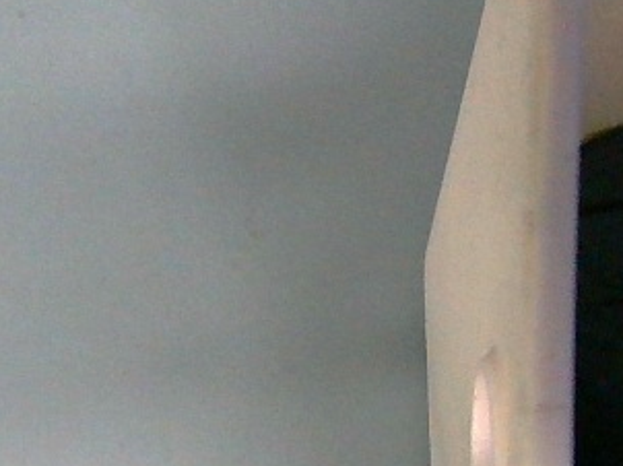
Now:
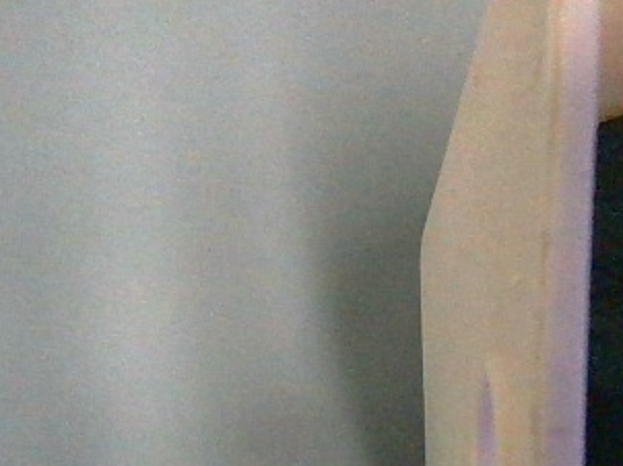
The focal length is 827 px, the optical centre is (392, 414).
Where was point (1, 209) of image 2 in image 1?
out of view
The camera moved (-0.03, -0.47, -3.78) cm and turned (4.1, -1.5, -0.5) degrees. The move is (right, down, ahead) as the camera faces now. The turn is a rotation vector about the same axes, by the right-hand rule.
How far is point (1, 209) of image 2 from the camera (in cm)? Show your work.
Match in image 1: out of view, so can't triangulate
Estimated depth ≈ 33.5 cm
